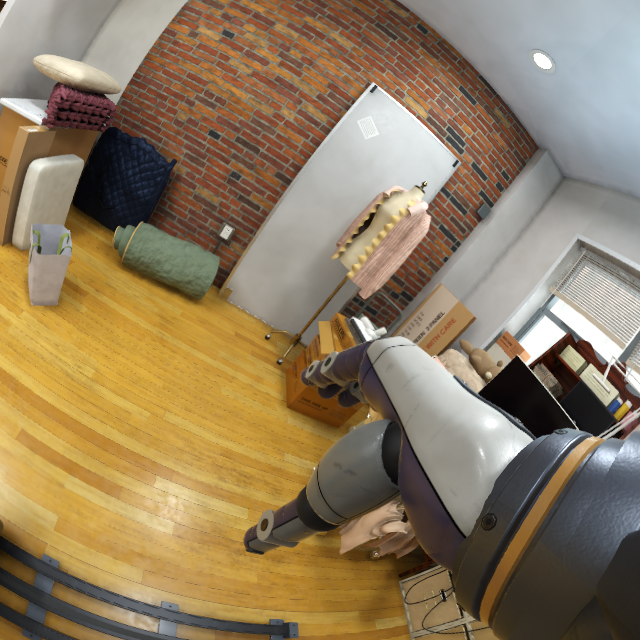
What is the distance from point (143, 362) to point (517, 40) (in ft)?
9.330

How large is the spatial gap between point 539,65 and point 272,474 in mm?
2841

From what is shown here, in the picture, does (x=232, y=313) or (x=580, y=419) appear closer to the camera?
(x=580, y=419)

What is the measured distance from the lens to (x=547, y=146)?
182.4cm

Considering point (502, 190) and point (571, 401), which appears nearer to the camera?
point (571, 401)

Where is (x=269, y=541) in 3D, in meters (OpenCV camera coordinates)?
(-0.023, 0.103, 0.117)

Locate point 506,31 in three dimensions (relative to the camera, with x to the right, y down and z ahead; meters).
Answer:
(1.121, -1.734, 1.024)

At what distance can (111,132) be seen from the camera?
5.201ft

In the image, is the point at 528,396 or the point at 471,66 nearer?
the point at 528,396

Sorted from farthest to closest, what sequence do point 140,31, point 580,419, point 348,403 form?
point 140,31
point 580,419
point 348,403

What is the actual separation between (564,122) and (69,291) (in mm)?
3366

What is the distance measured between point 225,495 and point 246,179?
6.516 feet

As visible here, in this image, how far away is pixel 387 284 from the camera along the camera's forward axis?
8.342 feet

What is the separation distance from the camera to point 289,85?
170.6 centimetres

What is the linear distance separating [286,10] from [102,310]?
2.336 meters

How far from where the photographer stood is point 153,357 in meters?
1.462

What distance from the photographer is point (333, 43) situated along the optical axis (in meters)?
1.554

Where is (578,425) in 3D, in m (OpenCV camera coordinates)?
(1.257, 0.513, 1.072)

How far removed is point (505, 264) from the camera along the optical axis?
226.8cm

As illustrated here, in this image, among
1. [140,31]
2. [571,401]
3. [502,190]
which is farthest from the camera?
[502,190]

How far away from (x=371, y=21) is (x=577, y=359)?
258.5 cm

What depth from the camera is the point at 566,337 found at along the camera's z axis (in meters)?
1.348

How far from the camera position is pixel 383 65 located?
1.655 metres
